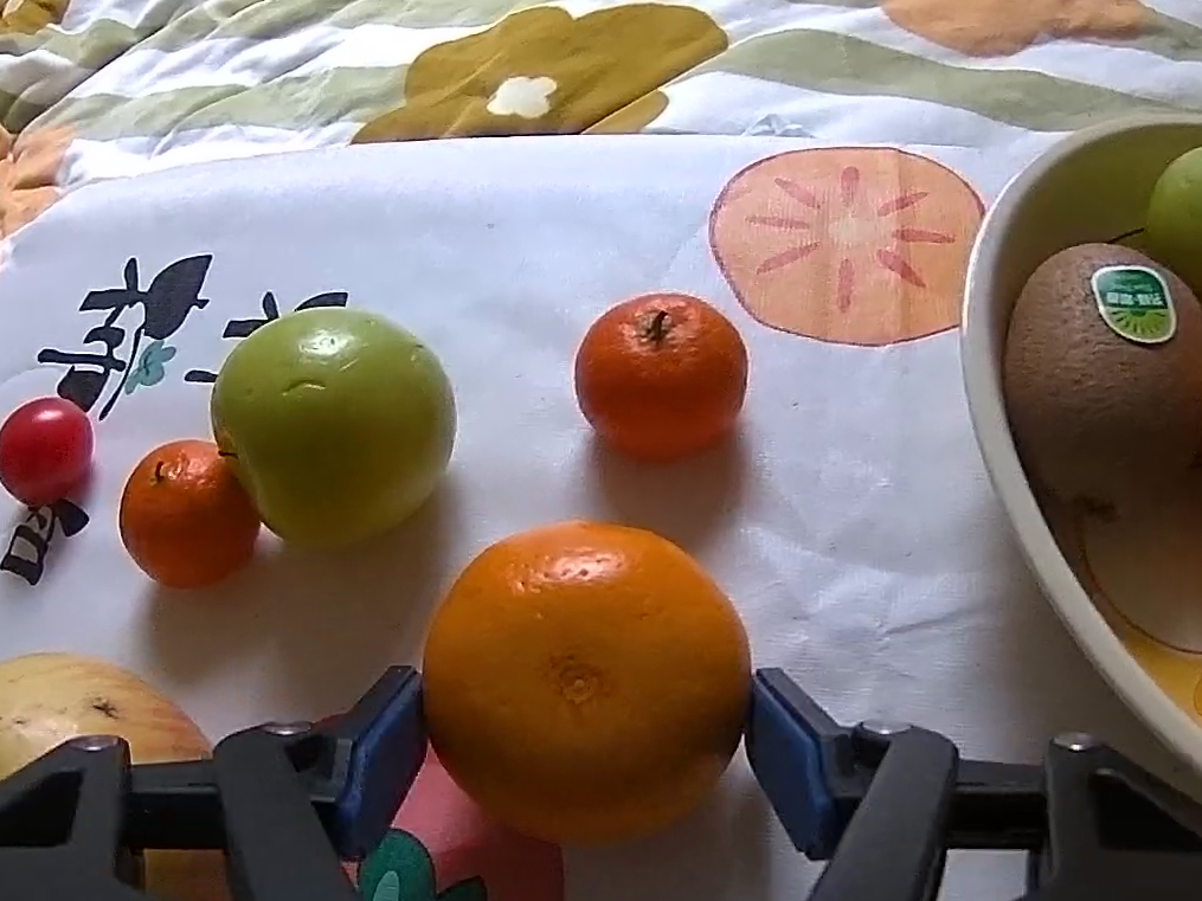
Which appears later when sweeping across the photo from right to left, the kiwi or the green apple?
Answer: the green apple
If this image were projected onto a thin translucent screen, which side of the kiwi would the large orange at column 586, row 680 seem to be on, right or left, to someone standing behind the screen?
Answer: right
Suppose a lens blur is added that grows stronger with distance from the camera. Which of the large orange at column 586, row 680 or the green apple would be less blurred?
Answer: the large orange
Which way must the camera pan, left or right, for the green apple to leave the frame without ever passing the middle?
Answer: right
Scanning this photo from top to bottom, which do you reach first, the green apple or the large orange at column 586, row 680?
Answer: the green apple
